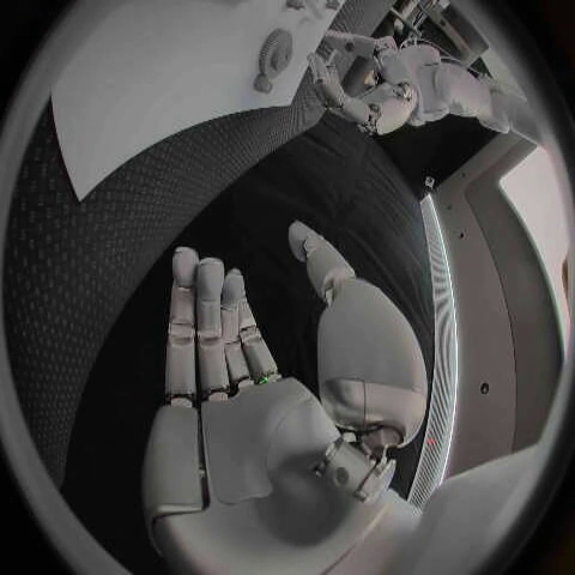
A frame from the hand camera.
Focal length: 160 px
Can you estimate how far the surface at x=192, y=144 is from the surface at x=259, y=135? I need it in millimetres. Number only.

178

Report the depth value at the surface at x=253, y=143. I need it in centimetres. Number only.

27

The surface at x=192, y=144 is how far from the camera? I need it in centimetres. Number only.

15

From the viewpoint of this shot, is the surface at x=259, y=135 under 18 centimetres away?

No

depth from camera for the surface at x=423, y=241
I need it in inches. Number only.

65

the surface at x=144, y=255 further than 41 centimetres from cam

No

